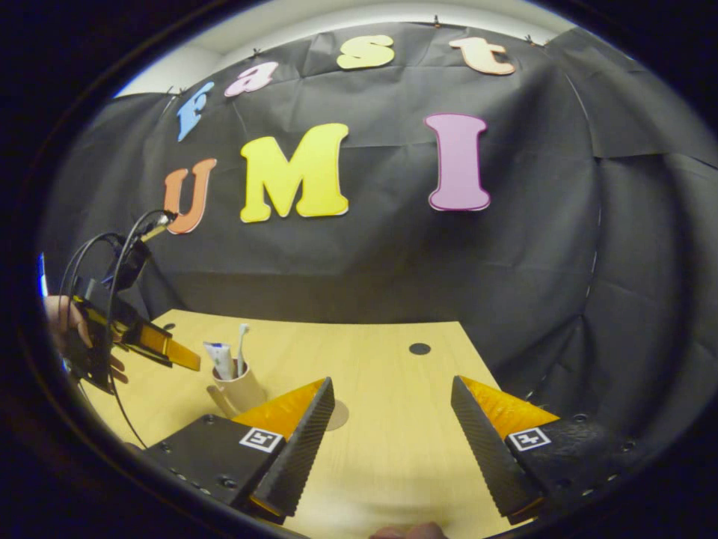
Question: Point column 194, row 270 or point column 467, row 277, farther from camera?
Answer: Point column 194, row 270 is farther.

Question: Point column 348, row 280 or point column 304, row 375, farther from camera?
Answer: Point column 348, row 280 is farther.

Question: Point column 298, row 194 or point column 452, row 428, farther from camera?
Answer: Point column 298, row 194 is farther.

